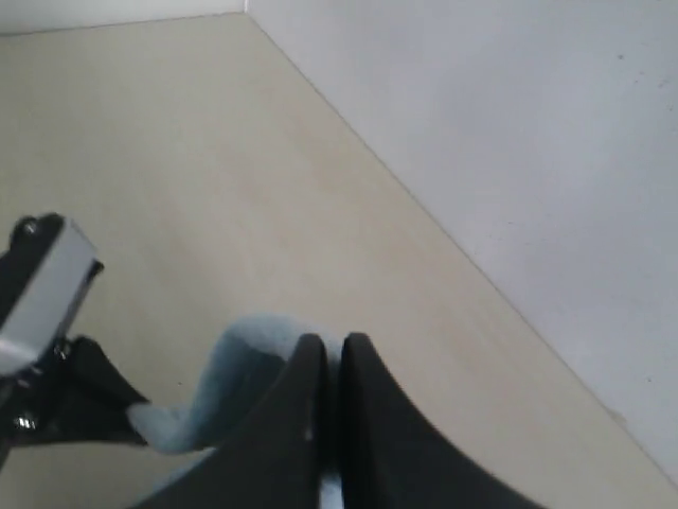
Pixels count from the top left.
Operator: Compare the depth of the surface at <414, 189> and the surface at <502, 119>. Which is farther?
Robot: the surface at <414, 189>
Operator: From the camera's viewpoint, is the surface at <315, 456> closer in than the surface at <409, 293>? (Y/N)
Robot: Y
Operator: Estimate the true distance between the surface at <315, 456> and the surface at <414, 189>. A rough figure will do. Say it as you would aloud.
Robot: sixty-one centimetres
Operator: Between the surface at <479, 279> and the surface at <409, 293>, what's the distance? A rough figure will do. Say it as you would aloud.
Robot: ten centimetres
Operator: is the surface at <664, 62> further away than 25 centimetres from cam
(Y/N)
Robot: Y
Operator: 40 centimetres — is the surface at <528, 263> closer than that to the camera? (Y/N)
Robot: N
